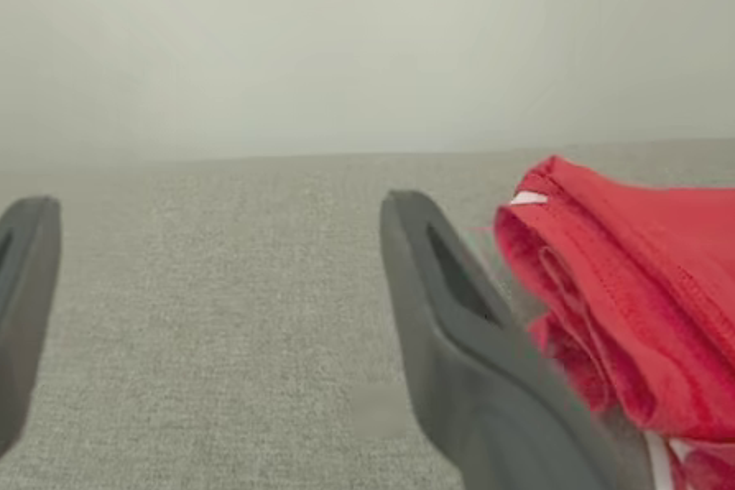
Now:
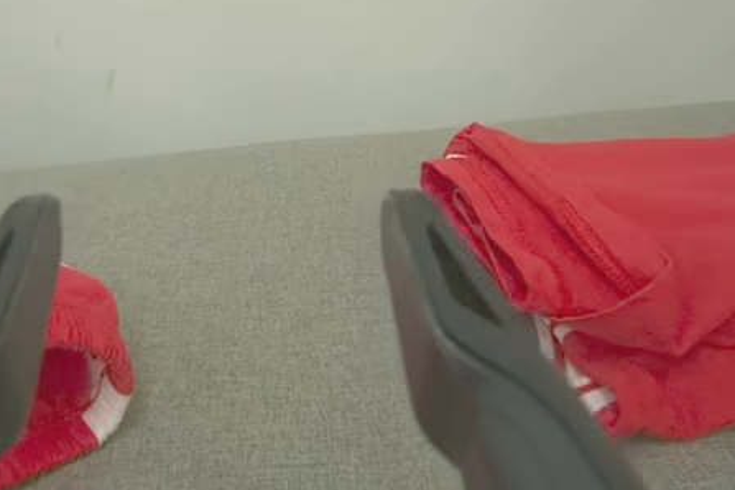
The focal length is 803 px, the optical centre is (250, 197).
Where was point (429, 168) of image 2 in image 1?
[507, 214]
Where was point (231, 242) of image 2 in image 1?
[265, 290]
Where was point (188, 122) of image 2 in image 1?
[215, 129]
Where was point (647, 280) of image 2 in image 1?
out of view
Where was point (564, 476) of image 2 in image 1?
on the gripper
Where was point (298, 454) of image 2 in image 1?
out of view
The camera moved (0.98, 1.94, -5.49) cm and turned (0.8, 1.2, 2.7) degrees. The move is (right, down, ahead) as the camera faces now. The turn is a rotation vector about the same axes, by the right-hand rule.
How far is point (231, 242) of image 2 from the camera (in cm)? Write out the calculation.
Same point in image 1: (265, 290)
Lens distortion: small
Corrected for the turn = (265, 290) rotated by (-0.8, -1.2, -2.7) degrees = (253, 301)
Disparity in y = 301 - 242 = 59 px
Pixels from centre = 301 - 197 = 104 px
Depth = (focal length · move down - pixels from centre · move ahead) / disparity = (803 · 1.94 - 104 · (-5.49)) / 59 = (1557.82 - (-570.96)) / 59 = 2128.78 / 59 = 36.1 cm
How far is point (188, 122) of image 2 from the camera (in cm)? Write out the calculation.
Same point in image 1: (215, 129)
Lens distortion: small
Corrected for the turn = (215, 129) rotated by (-0.8, -1.2, -2.7) degrees = (195, 142)
Disparity in y = 142 - 122 = 20 px
Pixels from centre = 142 - 197 = -55 px
Depth = (focal length · move down - pixels from centre · move ahead) / disparity = (803 · 1.94 - (-55) · (-5.49)) / 20 = (1557.82 - 301.95) / 20 = 1255.87 / 20 = 62.8 cm
